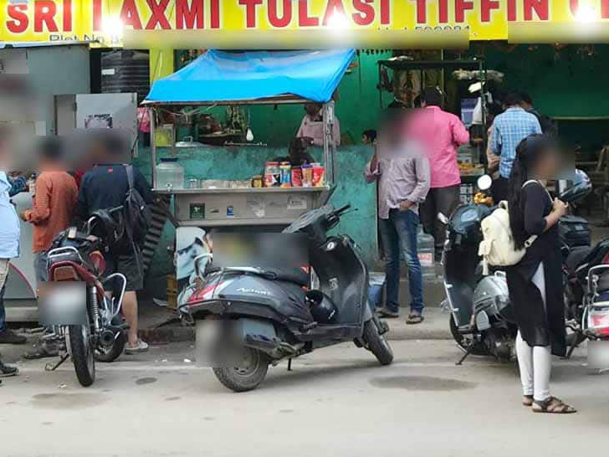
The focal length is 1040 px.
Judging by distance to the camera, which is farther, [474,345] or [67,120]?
[67,120]

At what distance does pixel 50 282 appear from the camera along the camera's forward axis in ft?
24.4

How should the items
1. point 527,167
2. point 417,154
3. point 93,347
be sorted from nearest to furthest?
point 527,167 → point 93,347 → point 417,154

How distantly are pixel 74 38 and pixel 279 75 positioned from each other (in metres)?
2.52

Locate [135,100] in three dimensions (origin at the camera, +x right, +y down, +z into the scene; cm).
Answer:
(-169, -128, 1053)

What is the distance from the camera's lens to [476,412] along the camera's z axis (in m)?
6.45

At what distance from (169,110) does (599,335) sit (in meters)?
5.55

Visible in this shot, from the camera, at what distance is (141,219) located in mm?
8443

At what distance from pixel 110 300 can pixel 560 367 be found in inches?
135

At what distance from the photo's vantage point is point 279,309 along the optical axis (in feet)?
22.8

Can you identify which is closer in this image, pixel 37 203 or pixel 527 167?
pixel 527 167

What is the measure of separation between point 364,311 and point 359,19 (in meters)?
4.17

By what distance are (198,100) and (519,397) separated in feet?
13.7

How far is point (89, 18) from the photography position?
35.8 ft

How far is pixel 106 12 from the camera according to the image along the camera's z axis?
430 inches

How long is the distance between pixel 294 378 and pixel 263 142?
488 centimetres

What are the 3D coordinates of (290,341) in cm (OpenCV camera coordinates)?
(-9, 77, 714)

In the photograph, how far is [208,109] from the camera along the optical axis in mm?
11241

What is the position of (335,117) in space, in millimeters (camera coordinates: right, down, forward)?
(324, -1177, 11044)

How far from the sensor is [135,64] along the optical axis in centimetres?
1158

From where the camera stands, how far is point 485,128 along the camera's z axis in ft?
38.7

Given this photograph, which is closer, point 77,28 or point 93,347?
point 93,347

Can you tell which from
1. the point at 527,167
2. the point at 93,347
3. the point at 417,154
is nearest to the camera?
the point at 527,167
